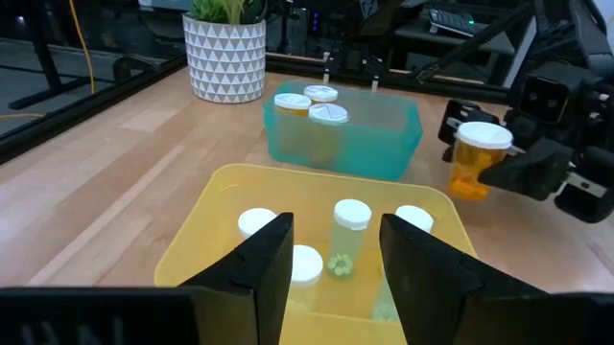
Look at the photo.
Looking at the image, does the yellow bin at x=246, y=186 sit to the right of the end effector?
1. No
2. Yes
1
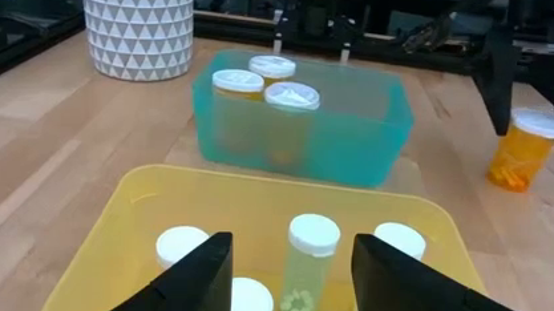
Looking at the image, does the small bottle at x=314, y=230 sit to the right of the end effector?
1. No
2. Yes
2
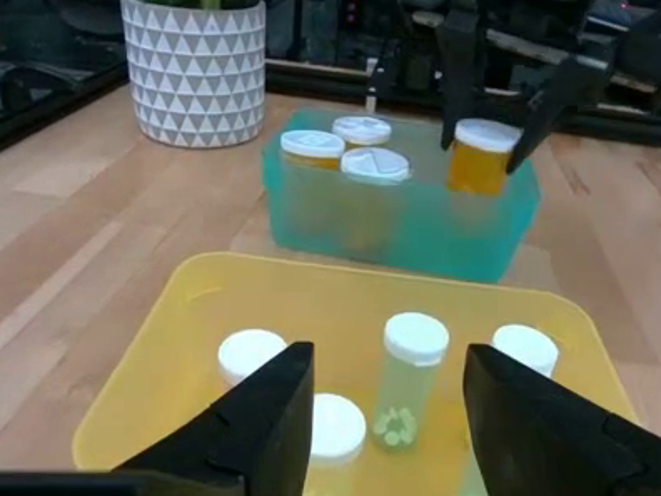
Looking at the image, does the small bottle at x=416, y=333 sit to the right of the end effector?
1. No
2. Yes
2
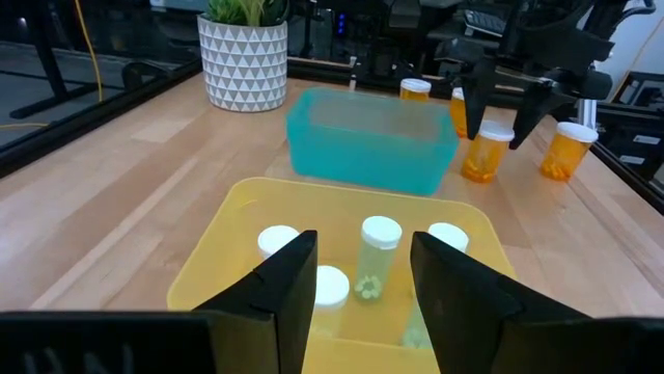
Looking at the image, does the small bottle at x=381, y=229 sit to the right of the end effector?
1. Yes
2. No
1
